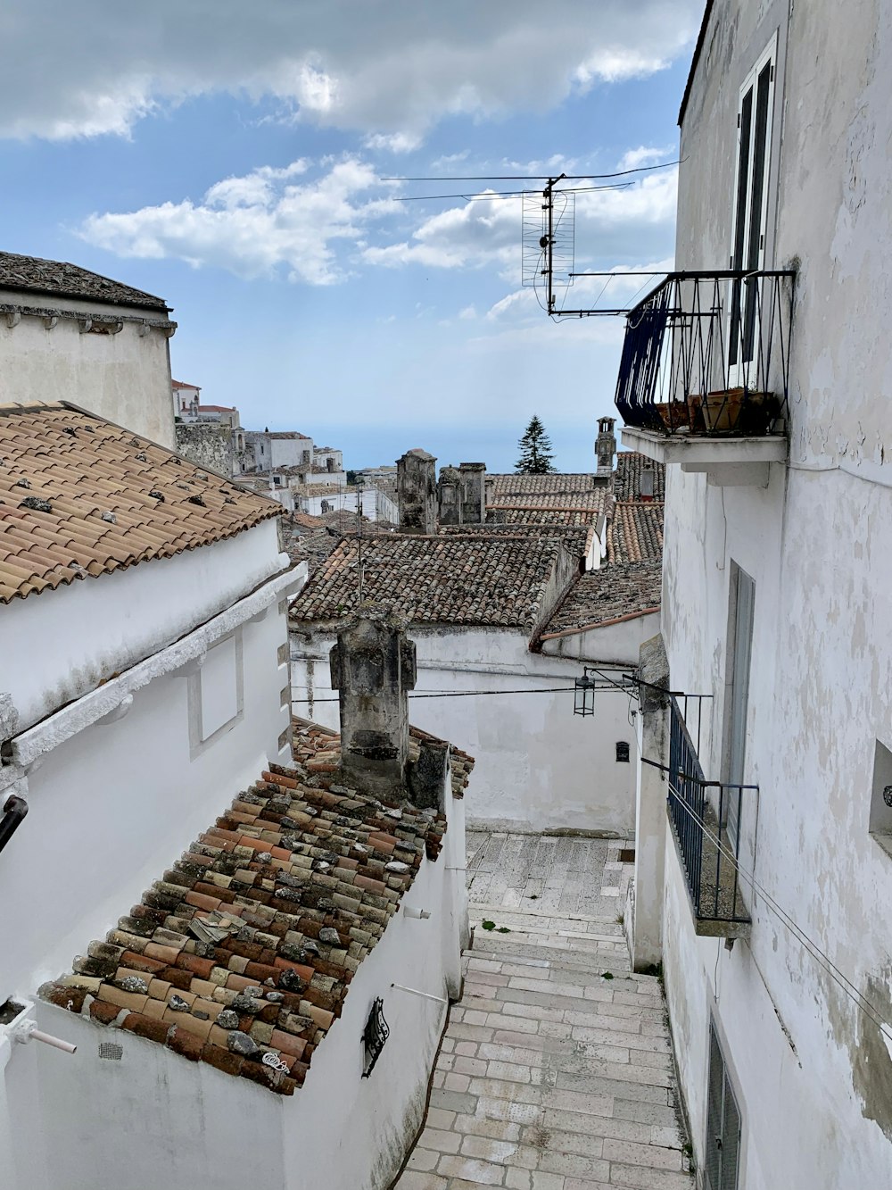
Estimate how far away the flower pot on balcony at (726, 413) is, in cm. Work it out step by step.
Edge pixels: (724, 390), (724, 433)
Physical span: about 24.6 cm
Span in pixels = 433 - 390 = 43 px
Focal length: about 890 px
Distance = focal length * physical span / span in pixels = 890 * 24.6 / 43 = 509.2 cm
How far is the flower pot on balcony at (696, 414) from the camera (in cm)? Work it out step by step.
Edge pixels: (695, 394), (698, 433)
Physical span: about 22.8 cm
Span in pixels = sqrt((698 - 695)^2 + (433 - 394)^2) = 39 px
Distance = focal length * physical span / span in pixels = 890 * 22.8 / 39 = 520.3 cm
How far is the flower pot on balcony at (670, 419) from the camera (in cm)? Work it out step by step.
Edge pixels: (655, 406), (688, 406)
Physical span: about 20.0 cm
Span in pixels = 688 - 655 = 33 px
Distance = focal length * physical span / span in pixels = 890 * 20.0 / 33 = 539.4 cm
